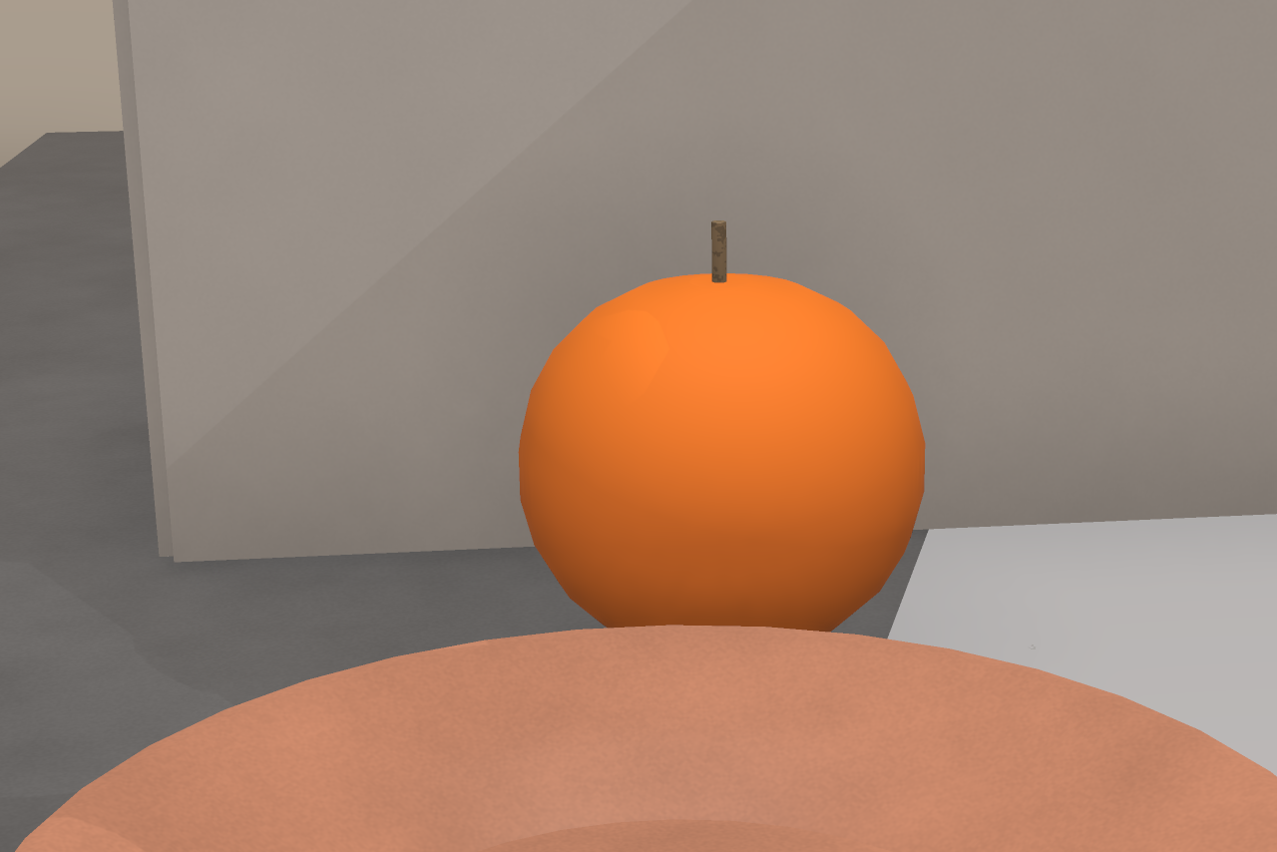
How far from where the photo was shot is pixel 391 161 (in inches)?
16.65

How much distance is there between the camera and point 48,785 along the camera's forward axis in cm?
35.1

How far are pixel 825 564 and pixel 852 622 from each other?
1.91 inches

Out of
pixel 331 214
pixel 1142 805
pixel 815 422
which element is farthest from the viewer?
pixel 331 214

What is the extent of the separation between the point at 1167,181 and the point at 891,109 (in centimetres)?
5.6

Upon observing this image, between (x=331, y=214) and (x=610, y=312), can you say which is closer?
(x=610, y=312)

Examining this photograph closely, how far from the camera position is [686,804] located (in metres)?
0.33

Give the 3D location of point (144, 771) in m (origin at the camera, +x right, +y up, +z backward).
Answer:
(-0.067, -0.047, -0.308)

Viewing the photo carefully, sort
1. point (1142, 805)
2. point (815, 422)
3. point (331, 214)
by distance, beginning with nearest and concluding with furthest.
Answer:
point (1142, 805) < point (815, 422) < point (331, 214)

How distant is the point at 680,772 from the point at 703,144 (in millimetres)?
142

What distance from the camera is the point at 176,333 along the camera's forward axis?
1.407 feet

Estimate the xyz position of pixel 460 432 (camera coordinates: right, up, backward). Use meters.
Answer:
(-0.034, -0.001, -0.439)

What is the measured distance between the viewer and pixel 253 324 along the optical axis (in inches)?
16.91

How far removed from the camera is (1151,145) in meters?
0.43

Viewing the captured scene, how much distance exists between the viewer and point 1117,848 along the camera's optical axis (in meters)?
0.30

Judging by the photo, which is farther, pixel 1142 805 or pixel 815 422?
pixel 815 422

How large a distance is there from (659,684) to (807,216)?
0.402ft

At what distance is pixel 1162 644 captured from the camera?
1.288 ft

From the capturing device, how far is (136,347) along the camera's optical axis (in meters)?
0.61

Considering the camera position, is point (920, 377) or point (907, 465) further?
point (920, 377)

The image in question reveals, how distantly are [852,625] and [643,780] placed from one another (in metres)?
0.09

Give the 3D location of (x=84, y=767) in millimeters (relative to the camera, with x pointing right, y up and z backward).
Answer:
(-87, -54, -357)

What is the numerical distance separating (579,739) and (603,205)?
12.9 cm
